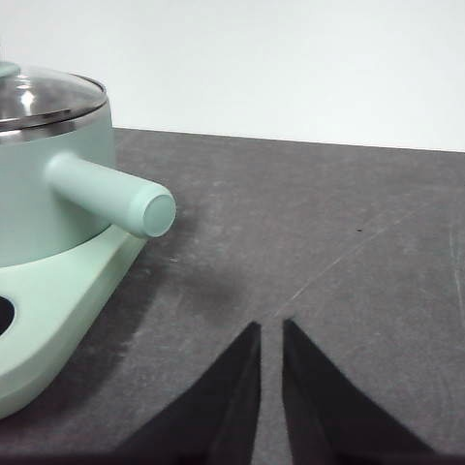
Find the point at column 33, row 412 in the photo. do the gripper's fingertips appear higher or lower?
higher

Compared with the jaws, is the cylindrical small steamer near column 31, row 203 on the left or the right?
left

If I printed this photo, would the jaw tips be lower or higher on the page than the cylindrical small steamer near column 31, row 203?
lower

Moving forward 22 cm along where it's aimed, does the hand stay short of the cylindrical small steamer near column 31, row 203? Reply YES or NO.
NO

